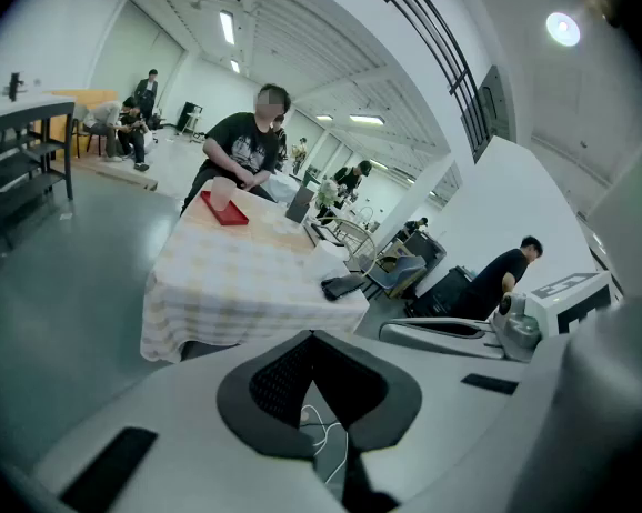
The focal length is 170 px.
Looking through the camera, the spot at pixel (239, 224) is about 50 centimeters away.
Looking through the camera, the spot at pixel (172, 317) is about 26 centimeters away.
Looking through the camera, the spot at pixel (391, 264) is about 205 centimeters away.
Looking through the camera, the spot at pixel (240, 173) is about 88 centimeters away.
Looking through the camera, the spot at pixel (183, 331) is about 28 centimeters away.
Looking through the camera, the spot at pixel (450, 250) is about 239 centimeters away.
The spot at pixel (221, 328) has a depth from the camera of 32 centimeters.
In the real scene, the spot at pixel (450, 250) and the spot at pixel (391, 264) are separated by 129 centimeters, point to point.
